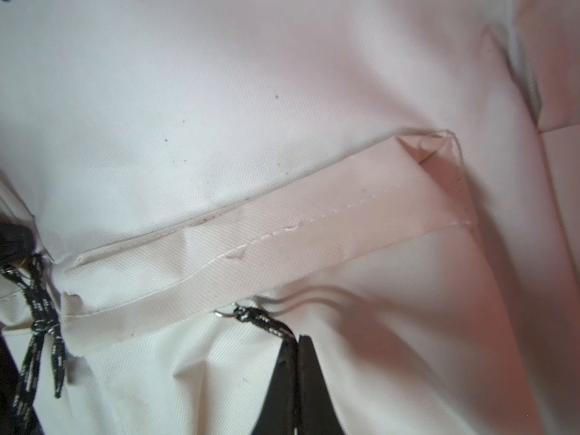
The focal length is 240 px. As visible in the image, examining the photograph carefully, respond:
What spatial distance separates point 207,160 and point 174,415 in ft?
0.412

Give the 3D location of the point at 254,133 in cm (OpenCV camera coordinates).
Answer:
(-1.4, -3.2, 9.7)

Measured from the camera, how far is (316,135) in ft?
0.304

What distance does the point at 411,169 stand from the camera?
0.290ft

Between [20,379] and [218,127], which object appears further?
[20,379]

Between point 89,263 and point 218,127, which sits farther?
point 89,263

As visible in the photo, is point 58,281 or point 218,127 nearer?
point 218,127

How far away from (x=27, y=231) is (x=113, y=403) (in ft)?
0.343

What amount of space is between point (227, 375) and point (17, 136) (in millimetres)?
163

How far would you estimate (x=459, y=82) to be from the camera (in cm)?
8.6

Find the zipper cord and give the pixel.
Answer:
(264,322)

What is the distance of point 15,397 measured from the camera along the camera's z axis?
159 millimetres

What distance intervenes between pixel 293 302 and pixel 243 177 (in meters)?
0.058

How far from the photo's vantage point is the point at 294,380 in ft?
0.237

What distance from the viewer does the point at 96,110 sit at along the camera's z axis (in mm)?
115

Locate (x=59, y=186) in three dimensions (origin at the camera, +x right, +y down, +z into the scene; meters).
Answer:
(-0.122, -0.016, 0.132)

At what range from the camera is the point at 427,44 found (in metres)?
0.084

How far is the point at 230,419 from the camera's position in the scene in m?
0.130
